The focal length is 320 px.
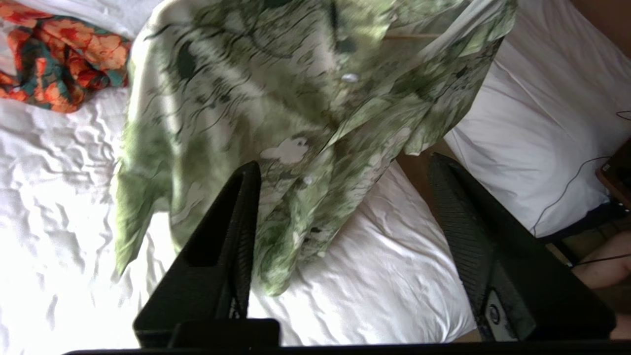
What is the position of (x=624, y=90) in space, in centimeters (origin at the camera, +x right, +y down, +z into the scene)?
(139.5, -40.2, 140.8)

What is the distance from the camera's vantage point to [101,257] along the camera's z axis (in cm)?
63.5

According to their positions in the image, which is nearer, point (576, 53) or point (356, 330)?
point (356, 330)

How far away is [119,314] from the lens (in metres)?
0.593

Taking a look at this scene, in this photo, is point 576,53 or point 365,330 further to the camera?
point 576,53

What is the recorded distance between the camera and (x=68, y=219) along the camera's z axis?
0.653 meters

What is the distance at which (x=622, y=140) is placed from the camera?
3.885ft

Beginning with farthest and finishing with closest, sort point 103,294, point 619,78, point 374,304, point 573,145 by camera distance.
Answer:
1. point 619,78
2. point 573,145
3. point 374,304
4. point 103,294

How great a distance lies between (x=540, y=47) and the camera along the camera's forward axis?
1452mm

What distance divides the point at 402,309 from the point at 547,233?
2.967 feet

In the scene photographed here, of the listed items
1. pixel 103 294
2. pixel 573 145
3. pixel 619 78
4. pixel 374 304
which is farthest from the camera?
pixel 619 78

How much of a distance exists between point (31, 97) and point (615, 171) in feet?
5.081

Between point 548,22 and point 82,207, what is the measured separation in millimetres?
2134

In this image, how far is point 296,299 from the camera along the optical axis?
27.11 inches

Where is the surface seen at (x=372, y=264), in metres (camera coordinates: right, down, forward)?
(0.140, 0.204, 0.768)

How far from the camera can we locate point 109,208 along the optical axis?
684 mm

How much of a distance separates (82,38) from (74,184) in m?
0.362

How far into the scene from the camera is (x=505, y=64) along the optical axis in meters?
1.298

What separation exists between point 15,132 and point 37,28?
24.5cm

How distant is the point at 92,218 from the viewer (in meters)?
0.667

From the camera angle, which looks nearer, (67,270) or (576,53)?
(67,270)

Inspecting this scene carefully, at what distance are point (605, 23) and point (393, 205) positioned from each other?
186.9cm

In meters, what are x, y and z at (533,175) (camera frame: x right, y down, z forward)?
(0.820, -0.019, 1.174)
